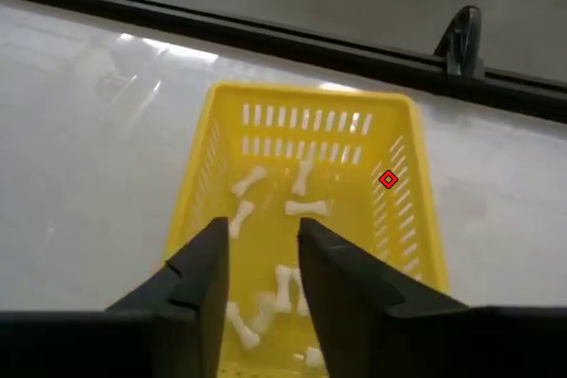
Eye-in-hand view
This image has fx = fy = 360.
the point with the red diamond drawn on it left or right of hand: right
